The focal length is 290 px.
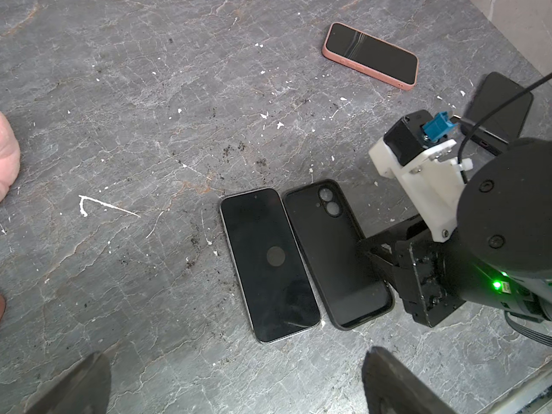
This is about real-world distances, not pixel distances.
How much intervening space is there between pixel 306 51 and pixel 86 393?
0.49 meters

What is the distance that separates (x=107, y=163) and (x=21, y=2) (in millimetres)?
295

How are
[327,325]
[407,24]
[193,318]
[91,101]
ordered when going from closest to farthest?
[193,318] → [327,325] → [91,101] → [407,24]

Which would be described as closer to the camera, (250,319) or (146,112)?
(250,319)

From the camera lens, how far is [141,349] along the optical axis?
249 millimetres

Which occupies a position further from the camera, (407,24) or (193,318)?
(407,24)

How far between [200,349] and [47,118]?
30.6 centimetres

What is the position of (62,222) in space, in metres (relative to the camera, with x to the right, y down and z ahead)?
(-0.221, 0.015, 0.273)

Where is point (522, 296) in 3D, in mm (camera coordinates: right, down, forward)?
(146, 51, 195)

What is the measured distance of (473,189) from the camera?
150 millimetres

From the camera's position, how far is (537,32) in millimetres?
615

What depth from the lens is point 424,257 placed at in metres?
0.23

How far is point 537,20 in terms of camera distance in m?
0.61

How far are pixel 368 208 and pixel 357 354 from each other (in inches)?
6.16

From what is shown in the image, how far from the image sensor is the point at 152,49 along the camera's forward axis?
1.293ft

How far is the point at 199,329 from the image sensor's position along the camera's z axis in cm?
26.8

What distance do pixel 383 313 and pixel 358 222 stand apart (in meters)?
0.10

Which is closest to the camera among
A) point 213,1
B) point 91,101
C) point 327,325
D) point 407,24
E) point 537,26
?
point 327,325

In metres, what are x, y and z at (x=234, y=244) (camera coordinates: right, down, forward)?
(-0.046, 0.038, 0.307)

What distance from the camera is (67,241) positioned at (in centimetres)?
26.7

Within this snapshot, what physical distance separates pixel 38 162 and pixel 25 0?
269mm

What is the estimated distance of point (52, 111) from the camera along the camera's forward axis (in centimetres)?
31.9

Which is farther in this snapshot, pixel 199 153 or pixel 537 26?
pixel 537 26
